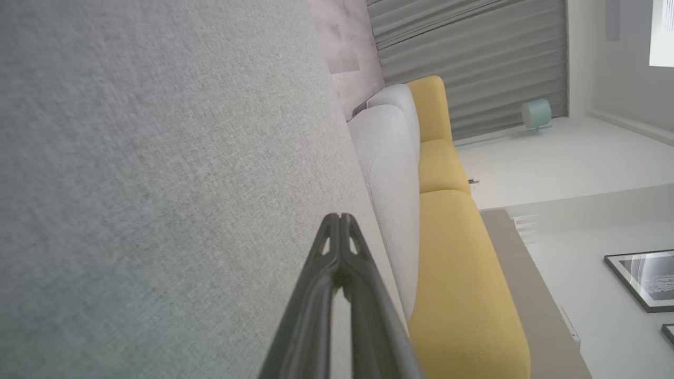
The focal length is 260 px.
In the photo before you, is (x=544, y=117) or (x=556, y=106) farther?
(x=556, y=106)

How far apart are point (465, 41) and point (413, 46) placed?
608 millimetres

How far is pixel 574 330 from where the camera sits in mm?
1218

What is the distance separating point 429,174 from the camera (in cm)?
193.6

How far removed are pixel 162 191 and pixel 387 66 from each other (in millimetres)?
3768

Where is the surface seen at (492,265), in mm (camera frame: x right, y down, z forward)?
(633, 262, 1031)

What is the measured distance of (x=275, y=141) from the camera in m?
0.208

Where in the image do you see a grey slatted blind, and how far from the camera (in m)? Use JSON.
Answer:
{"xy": [474, 63], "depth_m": 3.090}

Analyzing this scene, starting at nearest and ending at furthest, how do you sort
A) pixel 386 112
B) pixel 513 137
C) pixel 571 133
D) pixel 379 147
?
pixel 379 147
pixel 386 112
pixel 571 133
pixel 513 137

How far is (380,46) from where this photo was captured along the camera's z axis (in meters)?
3.280

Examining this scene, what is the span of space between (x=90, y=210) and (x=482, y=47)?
3.895 metres

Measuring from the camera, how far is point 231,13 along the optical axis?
0.617ft

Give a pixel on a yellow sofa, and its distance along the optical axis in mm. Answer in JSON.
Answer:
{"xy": [453, 262], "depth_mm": 1066}

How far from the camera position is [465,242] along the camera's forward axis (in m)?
1.164

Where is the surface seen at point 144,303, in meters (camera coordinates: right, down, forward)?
(-0.085, 0.045, 0.110)

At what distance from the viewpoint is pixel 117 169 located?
10.8 centimetres

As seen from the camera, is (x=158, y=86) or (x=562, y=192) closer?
(x=158, y=86)

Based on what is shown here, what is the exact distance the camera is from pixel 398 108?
147.1cm

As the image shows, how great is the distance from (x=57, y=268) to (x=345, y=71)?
1.919 meters
